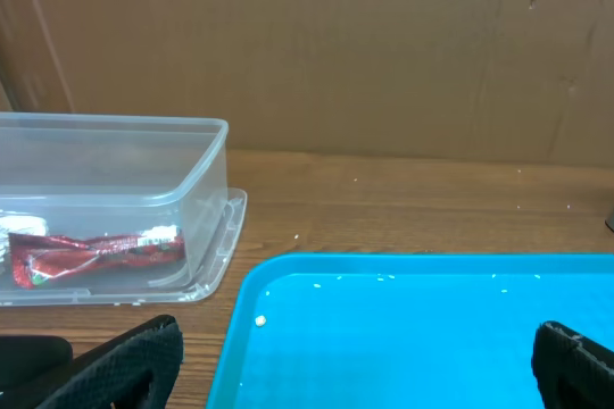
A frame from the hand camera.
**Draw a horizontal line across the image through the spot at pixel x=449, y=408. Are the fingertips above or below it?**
The fingertips appear above the spot at pixel x=449, y=408 in the image.

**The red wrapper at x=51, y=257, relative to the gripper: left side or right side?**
The answer is left.

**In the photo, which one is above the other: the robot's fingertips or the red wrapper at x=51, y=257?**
In the photo, the red wrapper at x=51, y=257 is above the robot's fingertips.

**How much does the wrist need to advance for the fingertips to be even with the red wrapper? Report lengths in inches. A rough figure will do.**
7 inches.

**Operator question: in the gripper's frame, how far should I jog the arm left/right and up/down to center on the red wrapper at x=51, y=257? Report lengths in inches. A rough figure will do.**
Go 10 inches to the left and 4 inches down.

